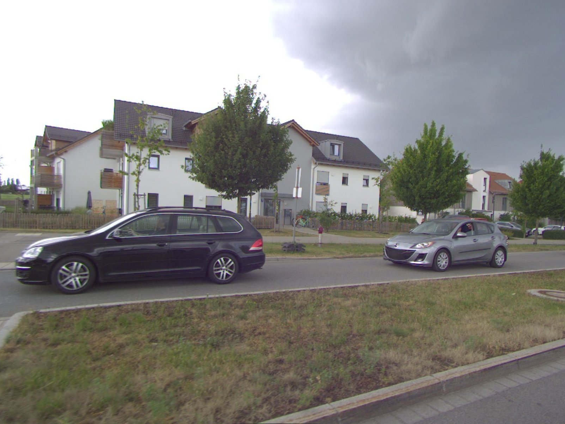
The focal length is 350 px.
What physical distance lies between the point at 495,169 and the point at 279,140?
222 ft

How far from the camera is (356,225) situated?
3148 centimetres

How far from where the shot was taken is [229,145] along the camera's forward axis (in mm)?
13664

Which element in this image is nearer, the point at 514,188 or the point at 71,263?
the point at 71,263

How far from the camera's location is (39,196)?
3736 cm

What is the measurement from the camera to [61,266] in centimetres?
560

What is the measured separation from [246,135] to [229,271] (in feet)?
26.2

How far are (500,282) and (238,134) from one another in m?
9.95

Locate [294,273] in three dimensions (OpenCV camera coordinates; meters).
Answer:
(0.28, 1.36, 8.04)

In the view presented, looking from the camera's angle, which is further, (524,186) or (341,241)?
(524,186)

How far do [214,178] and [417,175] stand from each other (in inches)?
461

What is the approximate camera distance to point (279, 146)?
48.8ft

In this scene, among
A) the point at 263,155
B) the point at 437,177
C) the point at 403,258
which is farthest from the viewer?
the point at 437,177

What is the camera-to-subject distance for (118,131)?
1009 inches

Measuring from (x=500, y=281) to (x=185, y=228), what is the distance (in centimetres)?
711

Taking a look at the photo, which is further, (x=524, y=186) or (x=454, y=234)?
(x=524, y=186)

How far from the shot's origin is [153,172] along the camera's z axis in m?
26.9

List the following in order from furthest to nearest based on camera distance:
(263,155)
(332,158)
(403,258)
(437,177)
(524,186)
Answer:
(332,158)
(524,186)
(437,177)
(263,155)
(403,258)

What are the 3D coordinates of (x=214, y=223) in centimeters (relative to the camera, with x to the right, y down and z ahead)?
(-142, 23, 719)

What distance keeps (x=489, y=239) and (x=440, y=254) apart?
2255 mm

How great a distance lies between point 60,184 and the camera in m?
34.4

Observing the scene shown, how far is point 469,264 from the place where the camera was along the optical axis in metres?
10.6

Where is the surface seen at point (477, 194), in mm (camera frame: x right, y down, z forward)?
(32237, -2701, 57608)
